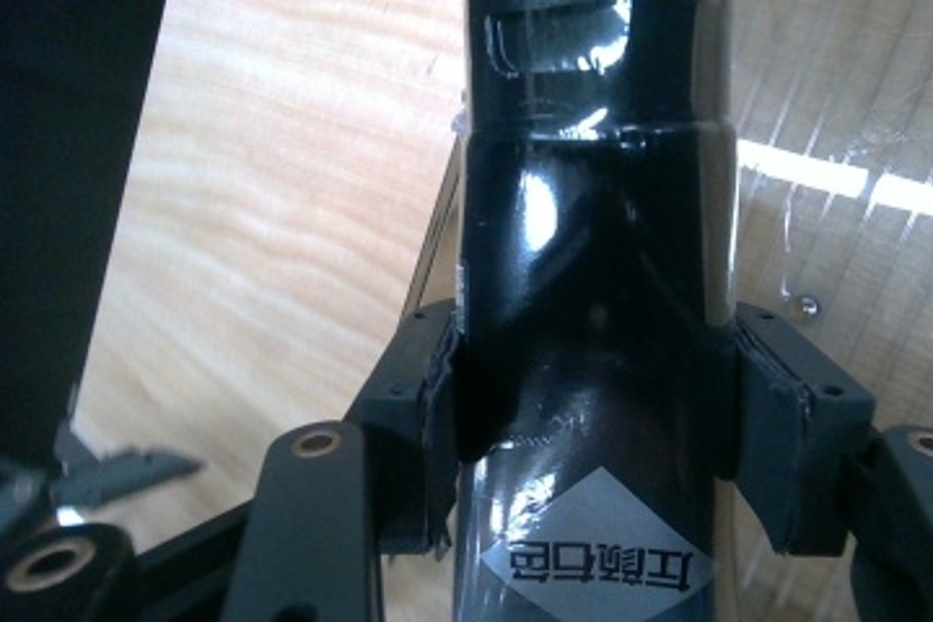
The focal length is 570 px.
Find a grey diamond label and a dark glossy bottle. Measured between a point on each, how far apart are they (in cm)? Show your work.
Grey diamond label: at (599, 563), depth ≈ 7.9 cm
Dark glossy bottle: at (597, 265), depth ≈ 7.7 cm
Difference across the image ≈ 4.2 cm
Depth difference = 7.9 - 7.7 = 0.2 cm
Straight-line distance = √(difference across the image² + depth difference²) = √(4.2² + 0.2²) = 4.2 cm
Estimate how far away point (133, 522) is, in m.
0.31
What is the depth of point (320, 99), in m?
0.24
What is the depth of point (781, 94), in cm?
16.1
